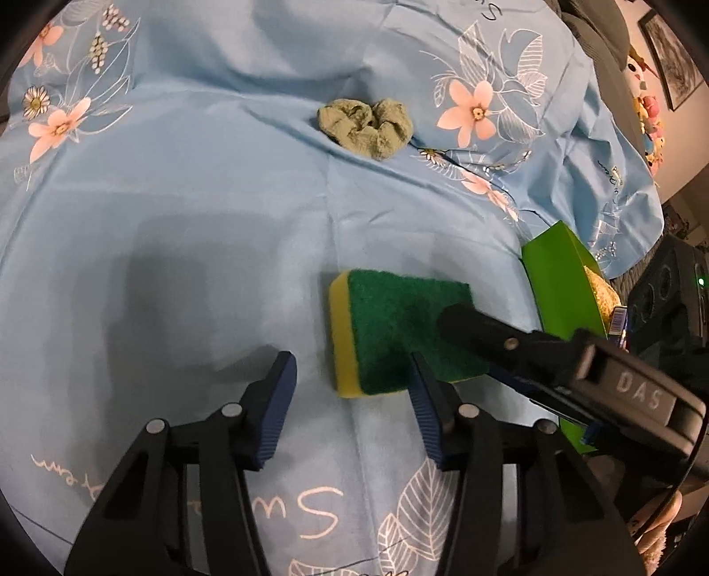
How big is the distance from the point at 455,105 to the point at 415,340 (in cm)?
28.5

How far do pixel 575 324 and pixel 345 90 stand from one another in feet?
1.147

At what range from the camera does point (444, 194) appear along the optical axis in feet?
0.865

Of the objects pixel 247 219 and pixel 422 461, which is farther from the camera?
pixel 247 219

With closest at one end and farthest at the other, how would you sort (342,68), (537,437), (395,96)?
(537,437) → (342,68) → (395,96)

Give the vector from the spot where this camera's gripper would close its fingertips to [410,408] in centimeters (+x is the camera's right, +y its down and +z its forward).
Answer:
(3.2, 3.5, 1.7)

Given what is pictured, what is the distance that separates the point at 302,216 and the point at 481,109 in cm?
26.4

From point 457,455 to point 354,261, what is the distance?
137mm

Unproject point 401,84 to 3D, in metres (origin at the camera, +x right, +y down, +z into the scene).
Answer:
(0.050, -0.222, 0.231)

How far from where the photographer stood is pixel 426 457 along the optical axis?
0.136m

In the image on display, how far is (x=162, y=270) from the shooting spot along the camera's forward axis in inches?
4.84

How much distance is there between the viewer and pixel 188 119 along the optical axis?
0.180 m

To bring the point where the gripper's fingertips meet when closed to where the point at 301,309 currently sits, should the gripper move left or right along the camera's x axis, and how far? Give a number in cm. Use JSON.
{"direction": "left", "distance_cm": 2.9}

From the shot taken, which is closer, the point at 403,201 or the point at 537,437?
the point at 537,437

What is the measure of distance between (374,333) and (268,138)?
0.636 feet

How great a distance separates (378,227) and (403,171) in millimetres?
92

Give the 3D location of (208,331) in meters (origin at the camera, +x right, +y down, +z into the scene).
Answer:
(-0.074, 0.021, 0.122)

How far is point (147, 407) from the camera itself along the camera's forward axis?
91 mm

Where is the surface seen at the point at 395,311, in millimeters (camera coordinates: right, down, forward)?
(20, 11, 136)

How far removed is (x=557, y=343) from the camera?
0.075 metres

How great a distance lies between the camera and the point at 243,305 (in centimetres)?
13.6

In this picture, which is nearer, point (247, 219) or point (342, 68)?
point (247, 219)

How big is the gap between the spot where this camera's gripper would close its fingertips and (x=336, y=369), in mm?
16

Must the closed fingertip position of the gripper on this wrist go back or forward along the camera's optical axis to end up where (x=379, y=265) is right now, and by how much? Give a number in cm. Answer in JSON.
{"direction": "forward", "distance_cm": 5.6}

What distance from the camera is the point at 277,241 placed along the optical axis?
6.40 inches

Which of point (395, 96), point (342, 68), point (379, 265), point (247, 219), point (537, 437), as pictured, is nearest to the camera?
point (537, 437)

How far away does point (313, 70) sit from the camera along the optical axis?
0.697 feet
